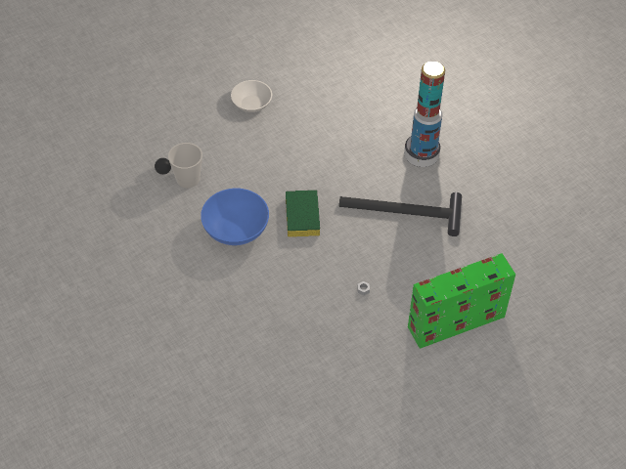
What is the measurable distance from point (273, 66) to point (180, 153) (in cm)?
40.8

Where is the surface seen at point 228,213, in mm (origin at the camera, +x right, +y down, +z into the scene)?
(-195, -49, 2679)

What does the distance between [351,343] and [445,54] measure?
916mm

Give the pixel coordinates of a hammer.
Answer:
(412, 209)

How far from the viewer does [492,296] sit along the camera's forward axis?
2.424m

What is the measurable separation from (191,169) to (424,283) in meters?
0.636

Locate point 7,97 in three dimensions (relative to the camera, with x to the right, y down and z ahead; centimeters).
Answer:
(-76.4, -34.3, 290.2)

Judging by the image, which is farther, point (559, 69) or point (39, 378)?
point (559, 69)

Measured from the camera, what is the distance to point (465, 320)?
96.77 inches

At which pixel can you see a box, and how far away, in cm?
[460,300], 237.9 cm

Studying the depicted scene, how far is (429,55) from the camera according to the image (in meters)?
3.006

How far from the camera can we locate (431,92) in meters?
2.590

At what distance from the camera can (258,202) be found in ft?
8.730

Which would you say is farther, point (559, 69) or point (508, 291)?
point (559, 69)

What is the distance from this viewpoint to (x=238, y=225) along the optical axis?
266.2 centimetres

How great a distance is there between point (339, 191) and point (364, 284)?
0.278 m

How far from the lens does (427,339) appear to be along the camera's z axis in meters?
2.454

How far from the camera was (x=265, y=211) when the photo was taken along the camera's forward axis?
264.3 cm

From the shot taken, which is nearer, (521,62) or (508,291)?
(508,291)
